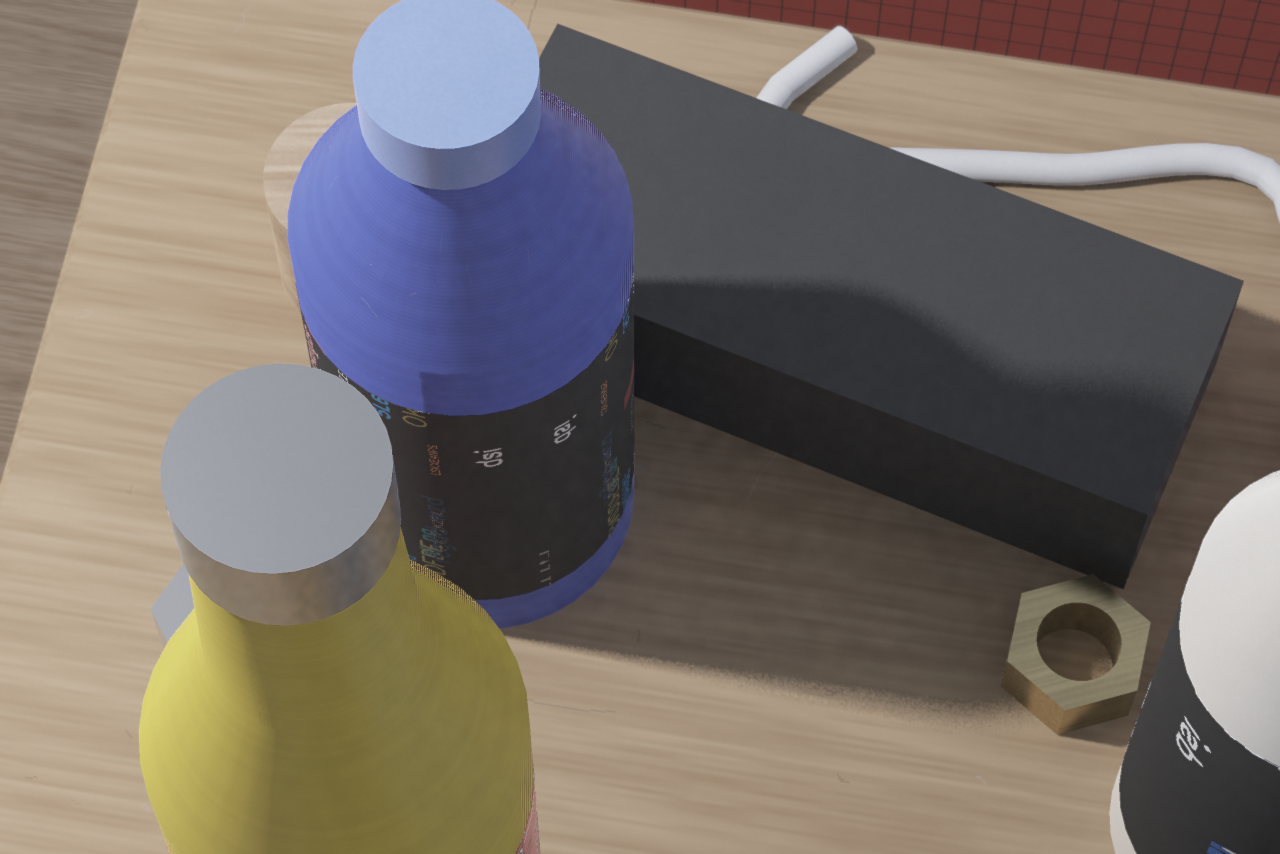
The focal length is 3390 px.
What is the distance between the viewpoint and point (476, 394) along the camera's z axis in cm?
58.4

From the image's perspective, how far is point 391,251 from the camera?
565 mm

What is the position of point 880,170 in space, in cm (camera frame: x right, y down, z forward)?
(4.8, -5.2, 68.2)

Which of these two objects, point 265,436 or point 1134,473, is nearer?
point 265,436

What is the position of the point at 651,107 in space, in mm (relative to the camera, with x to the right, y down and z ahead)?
(2, -65, 689)

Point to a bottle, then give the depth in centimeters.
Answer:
[322,647], 45.5 centimeters

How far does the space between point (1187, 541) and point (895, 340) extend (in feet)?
0.248

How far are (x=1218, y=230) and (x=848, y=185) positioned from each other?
8.9 cm

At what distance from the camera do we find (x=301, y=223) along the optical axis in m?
0.583

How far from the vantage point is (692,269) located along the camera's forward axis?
672mm

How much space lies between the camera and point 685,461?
69.3 centimetres

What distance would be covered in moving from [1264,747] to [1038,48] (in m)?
0.786

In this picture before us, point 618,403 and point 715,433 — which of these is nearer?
point 618,403

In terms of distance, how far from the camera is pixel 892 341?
0.665m

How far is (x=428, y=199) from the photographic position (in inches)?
21.90

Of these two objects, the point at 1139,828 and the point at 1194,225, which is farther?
the point at 1194,225

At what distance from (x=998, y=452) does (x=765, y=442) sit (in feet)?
0.190

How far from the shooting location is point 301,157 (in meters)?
0.682
